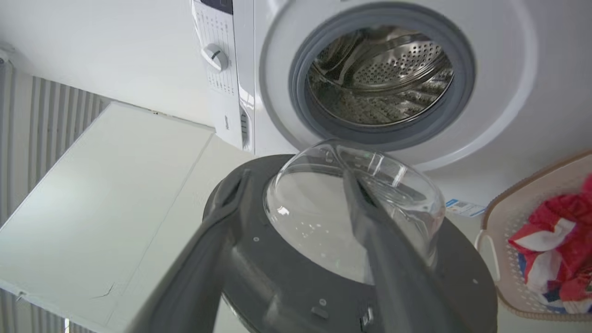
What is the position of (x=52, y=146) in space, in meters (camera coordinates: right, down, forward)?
(-1.821, -0.143, 1.652)

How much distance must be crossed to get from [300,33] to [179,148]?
4.550 feet

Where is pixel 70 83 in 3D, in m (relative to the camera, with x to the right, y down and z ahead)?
(-1.640, -0.607, 1.615)

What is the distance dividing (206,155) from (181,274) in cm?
155.9

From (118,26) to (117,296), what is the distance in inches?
53.69

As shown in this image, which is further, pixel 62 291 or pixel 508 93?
pixel 62 291

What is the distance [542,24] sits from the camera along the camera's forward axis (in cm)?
27.5

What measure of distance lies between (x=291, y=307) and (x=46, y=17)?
6.296 ft

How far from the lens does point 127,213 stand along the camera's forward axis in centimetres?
128.8

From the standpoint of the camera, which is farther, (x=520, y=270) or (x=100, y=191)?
(x=100, y=191)

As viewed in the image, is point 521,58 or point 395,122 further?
point 395,122

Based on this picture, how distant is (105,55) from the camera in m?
1.31

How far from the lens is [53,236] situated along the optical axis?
119.8 cm

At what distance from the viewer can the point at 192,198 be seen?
136.5cm

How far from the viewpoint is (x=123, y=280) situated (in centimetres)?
113.2

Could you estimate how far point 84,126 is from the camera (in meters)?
1.73

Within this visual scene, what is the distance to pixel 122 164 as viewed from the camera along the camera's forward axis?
143.5 cm

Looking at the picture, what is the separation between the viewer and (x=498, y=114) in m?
0.41

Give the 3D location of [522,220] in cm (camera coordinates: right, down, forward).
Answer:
(50.1, 12.1, 47.7)

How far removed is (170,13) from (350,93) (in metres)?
0.89

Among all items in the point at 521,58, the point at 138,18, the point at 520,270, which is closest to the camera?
the point at 521,58

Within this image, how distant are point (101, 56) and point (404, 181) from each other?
5.799 feet

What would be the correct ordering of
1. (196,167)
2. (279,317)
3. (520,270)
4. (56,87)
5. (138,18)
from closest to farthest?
(279,317) → (520,270) → (138,18) → (196,167) → (56,87)
